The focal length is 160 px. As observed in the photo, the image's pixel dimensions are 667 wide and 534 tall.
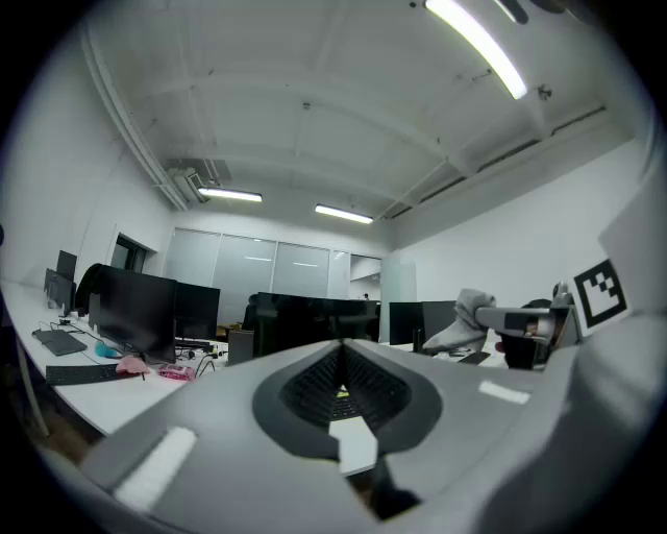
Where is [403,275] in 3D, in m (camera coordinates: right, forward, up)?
(1.453, 3.226, -0.244)

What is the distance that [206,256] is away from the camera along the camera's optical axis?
2.63m

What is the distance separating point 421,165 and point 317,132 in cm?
196.0

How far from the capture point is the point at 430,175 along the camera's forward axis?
8.757 ft

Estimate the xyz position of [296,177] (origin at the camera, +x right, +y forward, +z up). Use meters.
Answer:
(-0.860, 3.072, 1.870)

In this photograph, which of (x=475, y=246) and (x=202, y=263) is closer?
(x=475, y=246)

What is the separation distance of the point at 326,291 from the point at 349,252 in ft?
3.54

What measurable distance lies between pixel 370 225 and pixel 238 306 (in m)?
3.66

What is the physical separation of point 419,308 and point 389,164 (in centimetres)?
261.0

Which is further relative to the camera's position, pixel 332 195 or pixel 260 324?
pixel 332 195

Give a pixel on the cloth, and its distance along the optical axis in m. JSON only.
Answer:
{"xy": [465, 319], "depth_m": 0.187}

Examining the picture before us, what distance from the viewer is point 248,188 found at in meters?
3.17

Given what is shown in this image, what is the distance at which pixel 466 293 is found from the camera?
21.1cm

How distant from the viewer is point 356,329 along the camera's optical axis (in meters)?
0.75

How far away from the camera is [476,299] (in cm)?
19.2

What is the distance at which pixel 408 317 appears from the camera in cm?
127.1

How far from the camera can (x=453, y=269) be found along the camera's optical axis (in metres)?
2.43
